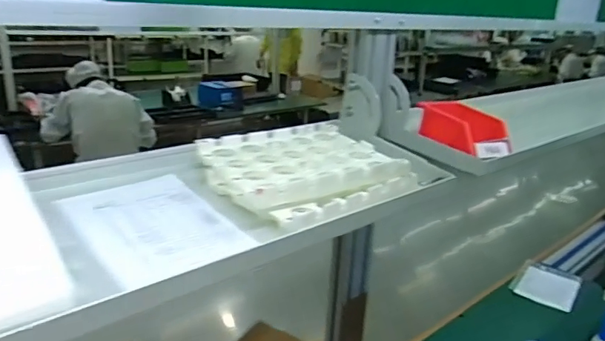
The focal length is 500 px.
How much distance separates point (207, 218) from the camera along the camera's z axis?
596mm

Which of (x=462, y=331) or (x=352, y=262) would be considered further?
(x=462, y=331)

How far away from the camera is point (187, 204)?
62.1 cm

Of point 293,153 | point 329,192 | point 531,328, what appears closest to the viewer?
point 329,192

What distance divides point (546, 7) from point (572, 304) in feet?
2.914

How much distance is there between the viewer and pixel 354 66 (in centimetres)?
89.3

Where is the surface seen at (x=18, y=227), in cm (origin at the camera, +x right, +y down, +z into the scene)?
(-26.5, 5.4, 46.9)

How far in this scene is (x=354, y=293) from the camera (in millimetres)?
1055

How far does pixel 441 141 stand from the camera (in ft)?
3.009

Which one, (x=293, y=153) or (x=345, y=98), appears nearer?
(x=293, y=153)

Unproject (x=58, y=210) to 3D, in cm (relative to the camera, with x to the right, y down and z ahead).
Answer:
(-27.0, 4.5, 55.5)

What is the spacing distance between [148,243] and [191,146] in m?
0.203

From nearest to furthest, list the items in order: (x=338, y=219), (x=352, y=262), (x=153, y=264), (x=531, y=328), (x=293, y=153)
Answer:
(x=153, y=264)
(x=338, y=219)
(x=293, y=153)
(x=352, y=262)
(x=531, y=328)

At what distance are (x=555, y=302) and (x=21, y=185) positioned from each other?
1516mm

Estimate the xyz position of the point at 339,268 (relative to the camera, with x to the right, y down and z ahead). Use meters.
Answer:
(0.076, 0.202, 1.036)

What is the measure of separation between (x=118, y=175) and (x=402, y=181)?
0.376 metres

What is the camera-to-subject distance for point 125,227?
55.6cm

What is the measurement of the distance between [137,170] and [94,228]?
13.8 centimetres

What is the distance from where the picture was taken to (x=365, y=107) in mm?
884

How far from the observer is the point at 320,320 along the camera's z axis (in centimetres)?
106.8

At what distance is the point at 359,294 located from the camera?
42.15 inches

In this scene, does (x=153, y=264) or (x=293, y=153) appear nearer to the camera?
(x=153, y=264)

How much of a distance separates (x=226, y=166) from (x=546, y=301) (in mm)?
1256
